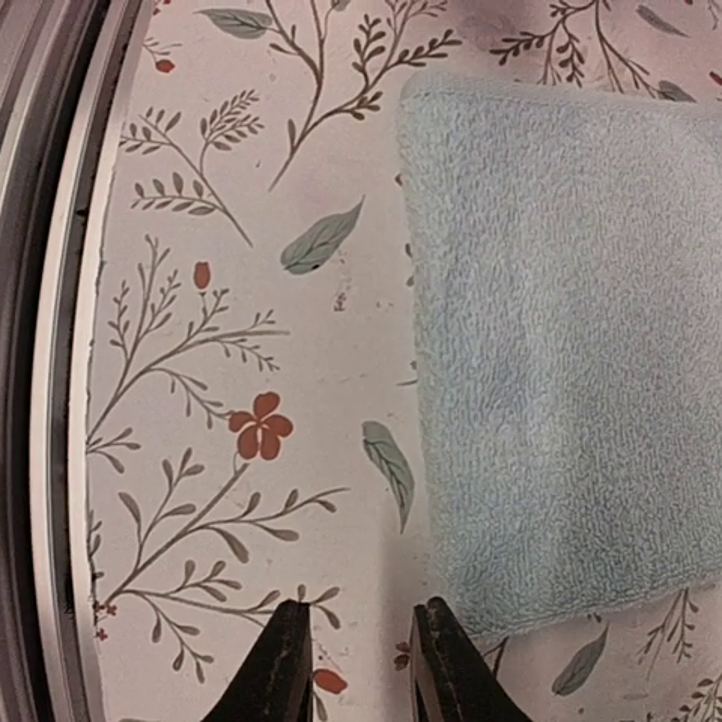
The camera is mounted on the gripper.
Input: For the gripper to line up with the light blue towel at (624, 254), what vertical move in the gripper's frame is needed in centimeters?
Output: Up: 5.7 centimetres.
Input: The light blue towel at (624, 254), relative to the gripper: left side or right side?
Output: Right.
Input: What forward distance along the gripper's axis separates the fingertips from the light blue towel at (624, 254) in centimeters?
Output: 7.3 centimetres.
